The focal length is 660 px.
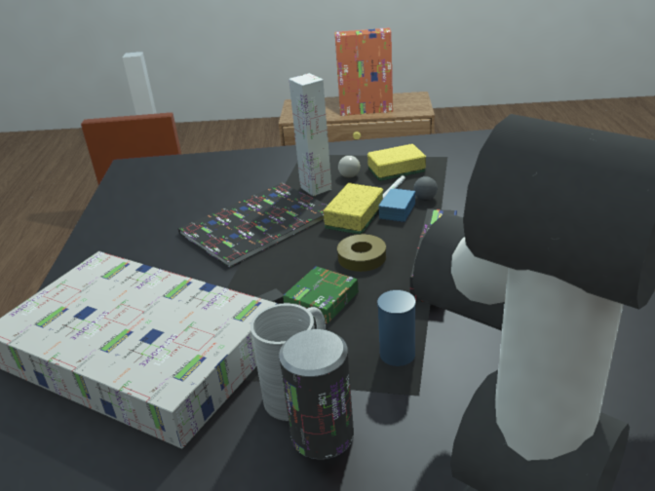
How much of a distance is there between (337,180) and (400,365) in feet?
1.65

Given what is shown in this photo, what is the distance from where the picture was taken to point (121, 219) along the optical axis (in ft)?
3.72

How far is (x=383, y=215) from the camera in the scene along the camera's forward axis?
3.490 ft

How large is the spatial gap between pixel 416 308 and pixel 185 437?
33.9cm

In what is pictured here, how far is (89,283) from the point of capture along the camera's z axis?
0.87 metres

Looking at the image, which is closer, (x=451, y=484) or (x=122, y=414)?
(x=451, y=484)

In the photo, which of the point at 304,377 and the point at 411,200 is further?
the point at 411,200

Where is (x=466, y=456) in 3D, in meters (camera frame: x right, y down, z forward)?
(0.104, 0.158, 0.492)

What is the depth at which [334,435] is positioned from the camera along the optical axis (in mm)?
650

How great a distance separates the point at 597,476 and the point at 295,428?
0.30 meters

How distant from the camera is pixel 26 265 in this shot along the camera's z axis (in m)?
2.59

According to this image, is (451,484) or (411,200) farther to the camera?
(411,200)

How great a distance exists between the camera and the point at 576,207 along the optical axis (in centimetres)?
34.9

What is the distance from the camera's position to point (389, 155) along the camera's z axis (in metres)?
1.20

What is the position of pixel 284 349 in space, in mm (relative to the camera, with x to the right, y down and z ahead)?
(-42, 100, 631)

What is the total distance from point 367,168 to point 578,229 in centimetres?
89.6

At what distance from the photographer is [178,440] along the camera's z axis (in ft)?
2.25
